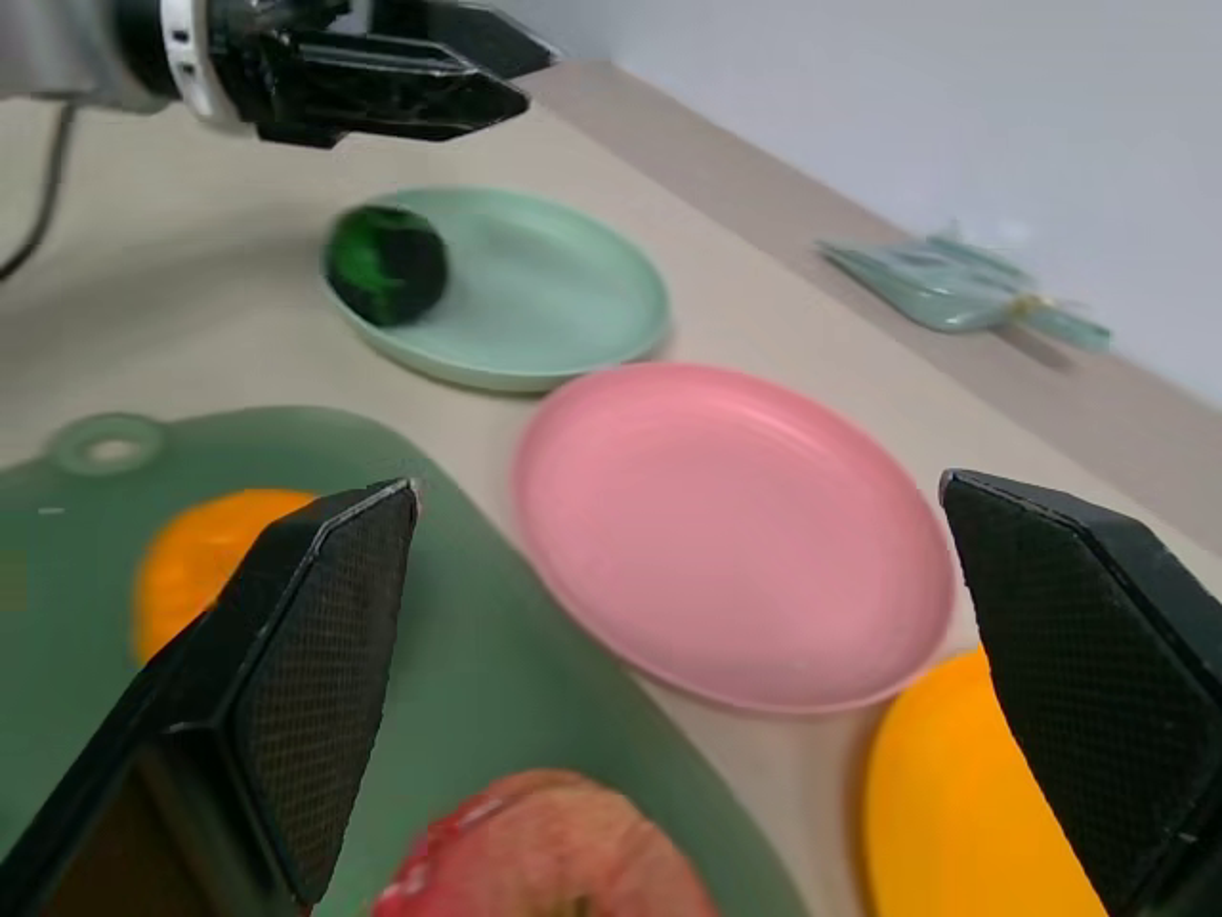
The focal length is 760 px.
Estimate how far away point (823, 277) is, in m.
0.566
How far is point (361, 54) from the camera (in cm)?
26.7
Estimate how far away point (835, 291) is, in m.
0.554
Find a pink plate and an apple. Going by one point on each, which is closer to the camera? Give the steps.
Pink plate: at (736, 537), depth ≈ 34.2 cm
Apple: at (556, 849), depth ≈ 17.0 cm
Depths: 17.0 < 34.2
Answer: apple
